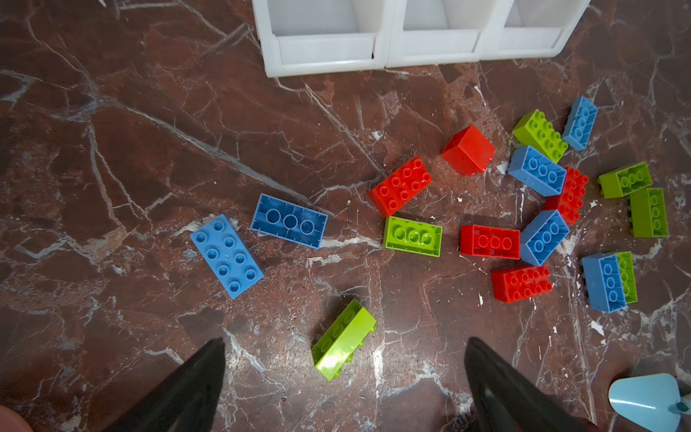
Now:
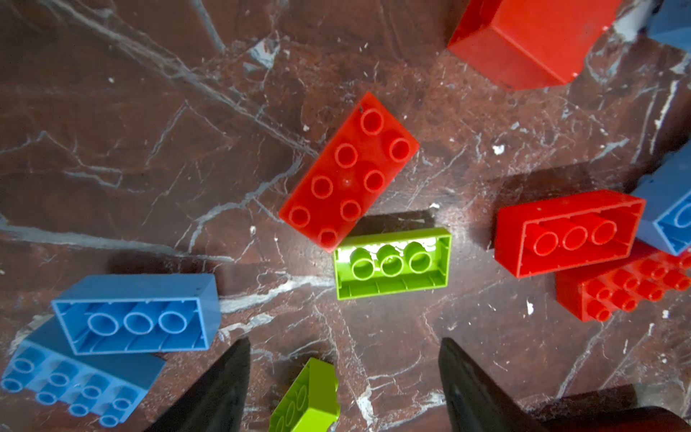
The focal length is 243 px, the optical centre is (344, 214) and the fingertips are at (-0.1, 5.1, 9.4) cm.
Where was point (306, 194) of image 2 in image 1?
[387, 183]
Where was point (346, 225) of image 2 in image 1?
[401, 201]
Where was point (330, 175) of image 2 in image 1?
[400, 178]
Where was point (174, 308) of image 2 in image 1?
[311, 219]
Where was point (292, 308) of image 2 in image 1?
[353, 256]
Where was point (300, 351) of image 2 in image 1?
[348, 291]
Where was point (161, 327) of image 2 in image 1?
[300, 228]
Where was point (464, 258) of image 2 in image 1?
[446, 251]
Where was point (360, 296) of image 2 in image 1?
[396, 250]
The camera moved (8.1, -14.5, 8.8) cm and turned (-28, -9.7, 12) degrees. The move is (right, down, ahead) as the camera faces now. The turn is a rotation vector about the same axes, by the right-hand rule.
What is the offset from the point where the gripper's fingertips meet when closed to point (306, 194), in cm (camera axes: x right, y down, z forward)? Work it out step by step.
Same point in image 1: (387, 183)
Lens distortion: small
With the camera's turn undone = (387, 183) rotated by (28, 9.7, -12) degrees = (423, 20)
Shift in y = 20 - 194 = -174 px
Pixels from centre = 20 - 214 = -194 px
Depth = (focal length · move down - pixels from centre · move ahead) / shift = (243 · (-14.5) - (-194) · 8.8) / (-174) = (-3523.5 - (-1707.2)) / (-174) = -1816.3 / (-174) = 10.4 cm
Right of the camera = (x - centre x) · depth / focal length = (306 - 344) · 10.4 / 243 = -1.6 cm
Down from the camera = (y - centre y) · depth / focal length = (194 - 214) · 10.4 / 243 = -0.9 cm
Offset = (right, down, depth) - fingertips = (-1.6, -0.9, 10.4) - (-0.1, 5.1, 9.4) = (-1.5, -6.0, 1.0) cm
Between the fingers? no
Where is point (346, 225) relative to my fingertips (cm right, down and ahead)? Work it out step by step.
Same point in image 1: (401, 201)
Lens distortion: small
With the camera's turn undone = (401, 201) rotated by (28, 9.7, -12) degrees = (443, 42)
Shift in y = 42 - 225 = -183 px
Pixels from centre = 42 - 214 = -172 px
Depth = (focal length · move down - pixels from centre · move ahead) / shift = (243 · (-14.5) - (-172) · 8.8) / (-183) = (-3523.5 - (-1513.6)) / (-183) = -2009.9 / (-183) = 11.0 cm
Right of the camera = (x - centre x) · depth / focal length = (346 - 344) · 11.0 / 243 = 0.1 cm
Down from the camera = (y - centre y) · depth / focal length = (225 - 214) · 11.0 / 243 = 0.5 cm
Offset = (right, down, depth) - fingertips = (0.1, 0.5, 11.0) - (-0.1, 5.1, 9.4) = (0.2, -4.6, 1.6) cm
Between the fingers? no
